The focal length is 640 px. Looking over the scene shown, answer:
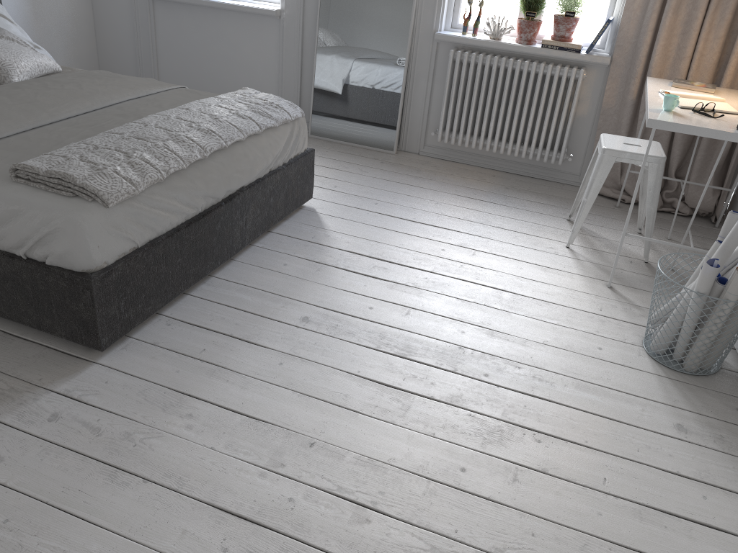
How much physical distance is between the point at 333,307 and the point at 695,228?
236cm

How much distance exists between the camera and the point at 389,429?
6.55 feet

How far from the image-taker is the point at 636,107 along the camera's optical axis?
380 centimetres

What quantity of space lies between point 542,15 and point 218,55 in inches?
92.7

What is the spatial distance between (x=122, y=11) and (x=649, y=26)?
148 inches

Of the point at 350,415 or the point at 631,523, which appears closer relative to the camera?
the point at 631,523

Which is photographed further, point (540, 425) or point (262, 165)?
point (262, 165)

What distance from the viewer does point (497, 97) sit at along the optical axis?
159 inches

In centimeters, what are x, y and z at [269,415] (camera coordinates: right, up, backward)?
(-31, -44, -200)

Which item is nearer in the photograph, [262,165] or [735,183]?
[262,165]

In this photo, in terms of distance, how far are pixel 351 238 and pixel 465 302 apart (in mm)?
741

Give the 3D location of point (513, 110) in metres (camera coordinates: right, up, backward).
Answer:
(0.94, 1.07, -4.16)

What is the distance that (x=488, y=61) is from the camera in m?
3.97

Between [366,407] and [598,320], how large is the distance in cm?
118

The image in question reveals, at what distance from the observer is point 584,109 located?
13.2 feet

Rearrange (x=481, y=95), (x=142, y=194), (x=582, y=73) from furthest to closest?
(x=481, y=95) > (x=582, y=73) > (x=142, y=194)

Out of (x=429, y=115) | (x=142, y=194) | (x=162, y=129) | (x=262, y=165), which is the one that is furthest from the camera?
(x=429, y=115)

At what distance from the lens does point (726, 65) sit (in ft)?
11.7

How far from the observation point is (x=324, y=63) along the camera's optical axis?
4.40 meters

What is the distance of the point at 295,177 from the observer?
128 inches

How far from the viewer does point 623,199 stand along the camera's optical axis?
4.00 meters

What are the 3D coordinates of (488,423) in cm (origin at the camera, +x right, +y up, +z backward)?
(39, -48, -206)

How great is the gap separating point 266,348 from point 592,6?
118 inches
